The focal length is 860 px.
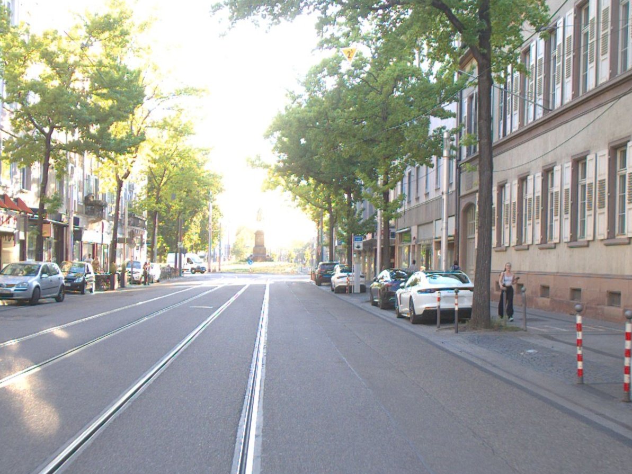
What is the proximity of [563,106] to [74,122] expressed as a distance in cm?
1905

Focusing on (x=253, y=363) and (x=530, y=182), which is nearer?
(x=253, y=363)

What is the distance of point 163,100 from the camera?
54508 millimetres

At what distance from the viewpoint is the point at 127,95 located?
37.3 metres

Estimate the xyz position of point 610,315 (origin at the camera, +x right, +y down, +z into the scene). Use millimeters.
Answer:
(7914, 2023, 23130)

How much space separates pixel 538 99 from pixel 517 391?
20.7 m

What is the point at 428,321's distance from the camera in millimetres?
23791

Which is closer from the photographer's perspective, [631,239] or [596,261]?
[631,239]

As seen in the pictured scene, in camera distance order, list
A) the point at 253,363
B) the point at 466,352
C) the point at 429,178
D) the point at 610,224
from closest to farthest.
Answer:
the point at 253,363, the point at 466,352, the point at 610,224, the point at 429,178

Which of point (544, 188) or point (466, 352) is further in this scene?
point (544, 188)

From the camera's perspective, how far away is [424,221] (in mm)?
51614

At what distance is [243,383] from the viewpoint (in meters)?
10.8

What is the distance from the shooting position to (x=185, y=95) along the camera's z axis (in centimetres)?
5405

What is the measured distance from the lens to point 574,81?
2664 centimetres

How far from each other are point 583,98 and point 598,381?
15.4m

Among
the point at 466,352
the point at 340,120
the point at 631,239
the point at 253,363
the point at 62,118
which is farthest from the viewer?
the point at 340,120

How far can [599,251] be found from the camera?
24295mm

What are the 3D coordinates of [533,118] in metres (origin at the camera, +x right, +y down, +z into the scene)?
(7.66, -3.99, 30.48)

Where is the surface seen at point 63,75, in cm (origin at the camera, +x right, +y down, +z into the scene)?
(-1067, -650, 3600)

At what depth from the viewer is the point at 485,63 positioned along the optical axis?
68.2 feet

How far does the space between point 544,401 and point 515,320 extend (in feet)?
44.8

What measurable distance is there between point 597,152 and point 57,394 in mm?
19024

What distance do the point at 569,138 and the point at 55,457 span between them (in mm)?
23163
